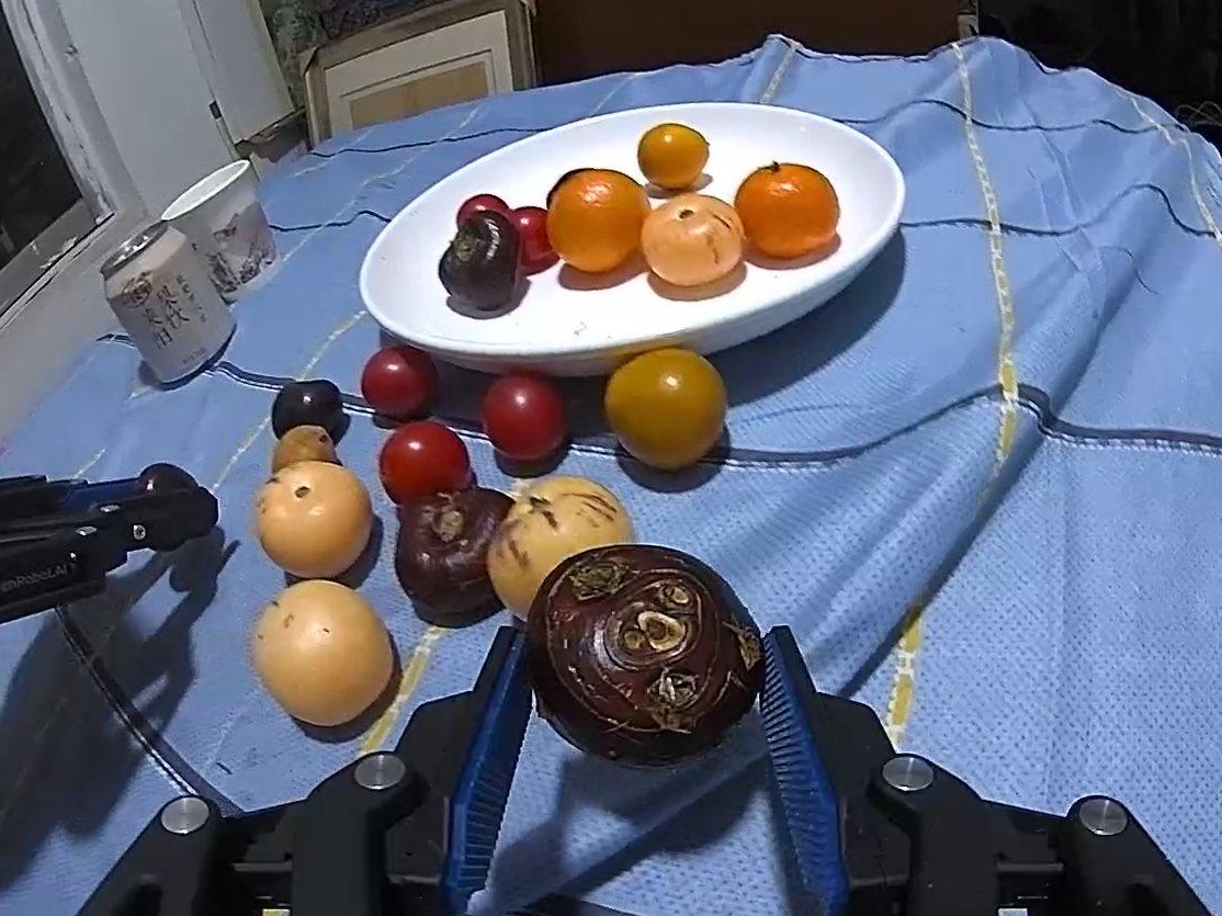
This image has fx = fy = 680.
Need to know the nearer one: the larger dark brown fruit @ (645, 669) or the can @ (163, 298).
The larger dark brown fruit.
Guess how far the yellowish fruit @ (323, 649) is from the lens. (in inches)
6.3 inches or so.
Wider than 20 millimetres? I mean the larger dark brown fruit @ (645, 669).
Yes
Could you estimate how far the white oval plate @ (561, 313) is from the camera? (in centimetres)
Approximately 27.8 centimetres.
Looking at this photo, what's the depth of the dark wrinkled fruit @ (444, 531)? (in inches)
7.5 inches or so.
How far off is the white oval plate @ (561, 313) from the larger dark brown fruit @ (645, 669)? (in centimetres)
Looks like 20.2 centimetres.
